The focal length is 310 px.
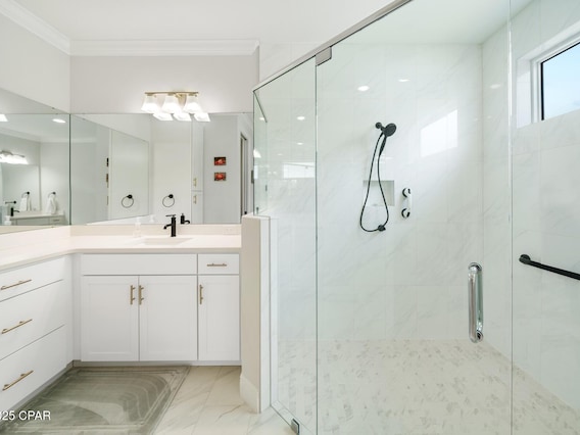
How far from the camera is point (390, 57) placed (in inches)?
52.8

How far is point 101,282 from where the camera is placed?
2196mm

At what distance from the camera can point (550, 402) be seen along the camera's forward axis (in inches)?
41.5

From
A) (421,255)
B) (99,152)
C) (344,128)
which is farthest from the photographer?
(99,152)

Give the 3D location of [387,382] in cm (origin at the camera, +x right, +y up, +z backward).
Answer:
(43, -72, -134)

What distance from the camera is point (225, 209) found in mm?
2716

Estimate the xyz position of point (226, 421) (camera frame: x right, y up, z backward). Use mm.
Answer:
(-343, -1110, -1705)

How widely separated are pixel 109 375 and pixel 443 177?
239 centimetres

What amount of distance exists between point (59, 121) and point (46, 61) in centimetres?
46

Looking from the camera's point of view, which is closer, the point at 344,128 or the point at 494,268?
the point at 494,268

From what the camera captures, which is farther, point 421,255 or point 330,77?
point 330,77

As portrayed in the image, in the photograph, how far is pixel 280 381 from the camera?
70.0 inches

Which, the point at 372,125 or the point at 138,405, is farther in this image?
the point at 138,405

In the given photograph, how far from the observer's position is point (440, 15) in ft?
4.13

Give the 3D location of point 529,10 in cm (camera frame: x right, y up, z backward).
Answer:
(84, 73, -105)

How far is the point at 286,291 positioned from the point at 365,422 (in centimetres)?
73

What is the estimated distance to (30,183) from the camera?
7.70 ft

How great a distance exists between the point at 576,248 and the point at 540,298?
213mm

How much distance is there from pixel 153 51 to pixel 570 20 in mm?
2800

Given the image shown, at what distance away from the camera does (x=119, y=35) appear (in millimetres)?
2603

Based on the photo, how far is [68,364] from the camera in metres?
2.18

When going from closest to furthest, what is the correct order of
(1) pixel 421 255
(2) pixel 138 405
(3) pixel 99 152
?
(1) pixel 421 255 → (2) pixel 138 405 → (3) pixel 99 152

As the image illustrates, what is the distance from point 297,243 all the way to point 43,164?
6.93 feet
